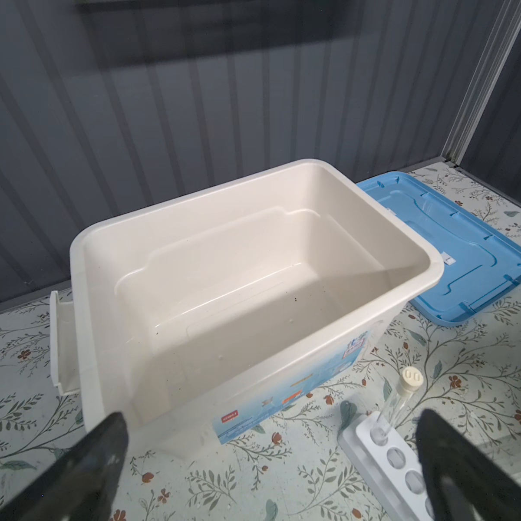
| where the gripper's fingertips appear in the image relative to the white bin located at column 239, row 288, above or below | below |
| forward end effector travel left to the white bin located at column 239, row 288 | 34.1 cm |
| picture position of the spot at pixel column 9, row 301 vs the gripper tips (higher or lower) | higher |
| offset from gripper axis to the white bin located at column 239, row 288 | 4.4 cm left and 16.1 cm down |
